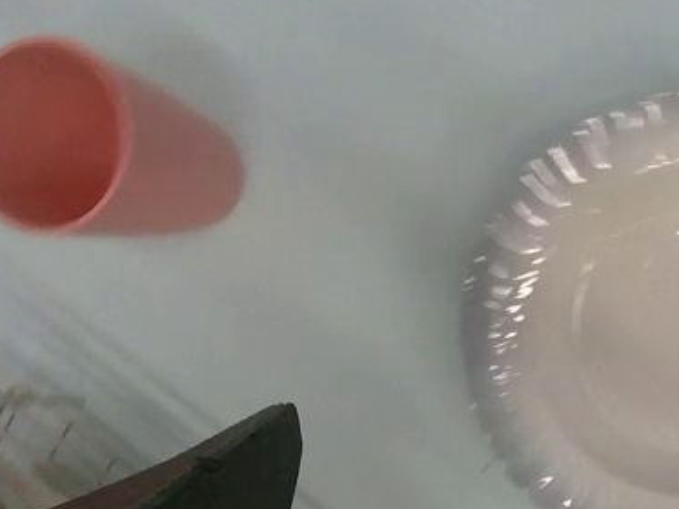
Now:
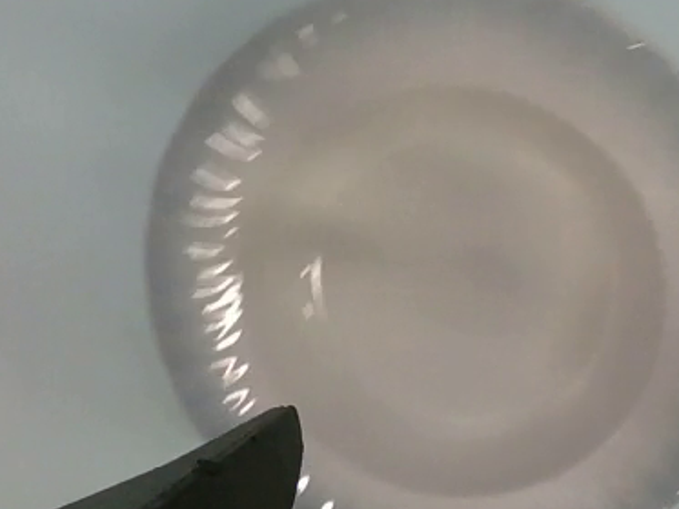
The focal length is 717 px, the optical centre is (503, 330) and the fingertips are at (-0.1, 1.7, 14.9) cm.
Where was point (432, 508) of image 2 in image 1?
[610, 487]
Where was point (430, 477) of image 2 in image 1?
[618, 461]
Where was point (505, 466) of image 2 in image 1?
out of view
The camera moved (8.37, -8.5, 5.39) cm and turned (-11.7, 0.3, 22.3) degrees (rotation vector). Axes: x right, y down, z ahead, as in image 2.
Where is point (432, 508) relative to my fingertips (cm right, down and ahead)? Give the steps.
Match in image 1: (610, 487)
Lens distortion: small
Without the rotation = (610, 487) rotated by (11.7, -0.3, -22.3) degrees = (627, 291)
Shift in y = 291 − 508 = -217 px
Pixels from centre = 291 − 330 = -39 px
Depth = (focal length × move down − pixels from centre × move ahead) ÷ shift = (717 × (-8.5) − (-39) × 5.39) ÷ (-217) = (-6094.5 − (-210.21)) ÷ (-217) = -5884.29 ÷ (-217) = 27.1 cm
Right of the camera = (x − centre x) × depth ÷ focal length = (432 − 503) × 27.1 ÷ 717 = -2.7 cm
Down from the camera = (y − centre y) × depth ÷ focal length = (508 − 330) × 27.1 ÷ 717 = 6.7 cm
Offset = (right, down, depth) − fingertips = (-2.7, 6.7, 27.1) − (-0.1, 1.7, 14.9) = (-2.6, 5.0, 12.2) cm
Would closing now pinch that exact spot? no
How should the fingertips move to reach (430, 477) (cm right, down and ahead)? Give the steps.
Match in image 1: (618, 461)
Lens distortion: small
Without the rotation = (618, 461) rotated by (11.7, -0.3, -22.3) degrees = (626, 265)
Shift in y = 265 − 477 = -212 px
Pixels from centre = 265 − 330 = -65 px
Depth = (focal length × move down − pixels from centre × move ahead) ÷ shift = (717 × (-8.5) − (-65) × 5.39) ÷ (-212) = (-6094.5 − (-350.35)) ÷ (-212) = -5744.15 ÷ (-212) = 27.1 cm
Right of the camera = (x − centre x) × depth ÷ focal length = (430 − 503) × 27.1 ÷ 717 = -2.8 cm
Down from the camera = (y − centre y) × depth ÷ focal length = (477 − 330) × 27.1 ÷ 717 = 5.6 cm
Offset = (right, down, depth) − fingertips = (-2.8, 5.6, 27.1) − (-0.1, 1.7, 14.9) = (-2.7, 3.9, 12.2) cm
Would closing now pinch that exact spot? no
